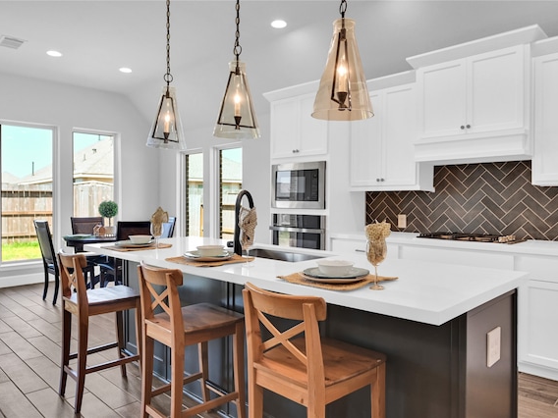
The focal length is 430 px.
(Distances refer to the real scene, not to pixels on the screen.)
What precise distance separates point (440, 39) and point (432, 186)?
133 centimetres

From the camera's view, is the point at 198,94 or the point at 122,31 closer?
the point at 122,31

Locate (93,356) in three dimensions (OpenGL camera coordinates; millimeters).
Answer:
(-1483, -1185, -3452)

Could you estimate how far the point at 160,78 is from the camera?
6009 millimetres

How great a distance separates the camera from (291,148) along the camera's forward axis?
4.48 m

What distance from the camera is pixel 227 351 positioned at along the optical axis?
244 centimetres

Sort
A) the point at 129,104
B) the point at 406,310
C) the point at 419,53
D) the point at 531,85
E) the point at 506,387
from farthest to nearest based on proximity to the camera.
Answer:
the point at 129,104 → the point at 419,53 → the point at 531,85 → the point at 506,387 → the point at 406,310

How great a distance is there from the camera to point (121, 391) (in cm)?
279

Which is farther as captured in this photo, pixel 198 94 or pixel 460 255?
pixel 198 94

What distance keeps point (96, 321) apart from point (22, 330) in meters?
0.65

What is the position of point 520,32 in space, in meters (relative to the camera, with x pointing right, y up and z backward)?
(1.69, 1.24, -2.95)

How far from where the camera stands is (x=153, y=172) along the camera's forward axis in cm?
750

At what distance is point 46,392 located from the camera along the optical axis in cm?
278

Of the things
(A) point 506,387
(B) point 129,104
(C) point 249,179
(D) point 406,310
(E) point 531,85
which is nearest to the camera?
(D) point 406,310

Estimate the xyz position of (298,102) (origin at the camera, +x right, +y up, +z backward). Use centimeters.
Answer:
(20, 110, -438)

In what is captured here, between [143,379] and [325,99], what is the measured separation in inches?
64.5

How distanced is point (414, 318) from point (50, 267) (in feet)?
17.2

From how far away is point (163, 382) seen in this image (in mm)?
2863

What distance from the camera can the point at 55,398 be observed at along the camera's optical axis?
2.69 metres

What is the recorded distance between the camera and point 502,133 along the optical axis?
10.3ft

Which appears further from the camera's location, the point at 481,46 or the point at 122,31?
the point at 122,31

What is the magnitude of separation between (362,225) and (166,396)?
2720mm

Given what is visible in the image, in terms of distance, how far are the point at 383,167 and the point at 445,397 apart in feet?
9.29
